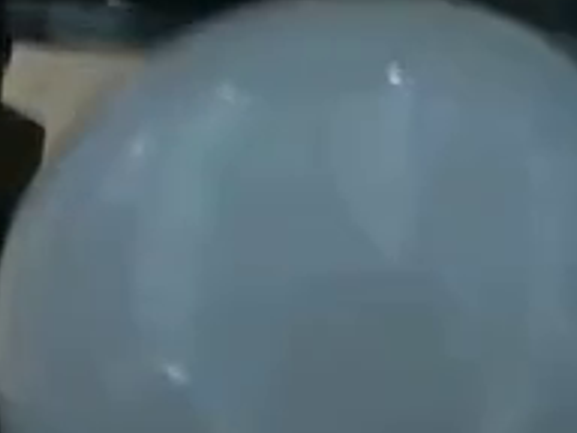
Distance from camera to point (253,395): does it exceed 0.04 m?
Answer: Yes
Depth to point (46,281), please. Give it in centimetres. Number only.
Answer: 7.6
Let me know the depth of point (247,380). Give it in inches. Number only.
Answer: 2.8
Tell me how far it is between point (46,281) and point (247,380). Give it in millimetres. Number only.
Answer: 19
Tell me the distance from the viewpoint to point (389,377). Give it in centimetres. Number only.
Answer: 6.9
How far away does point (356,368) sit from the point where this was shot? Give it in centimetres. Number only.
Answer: 6.9
